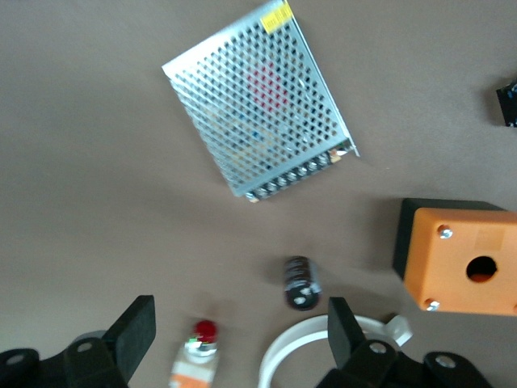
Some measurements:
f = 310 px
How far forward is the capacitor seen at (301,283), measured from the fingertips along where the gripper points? Approx. 3.5 inches.
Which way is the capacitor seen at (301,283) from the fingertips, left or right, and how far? That's 1.7 inches to the right.
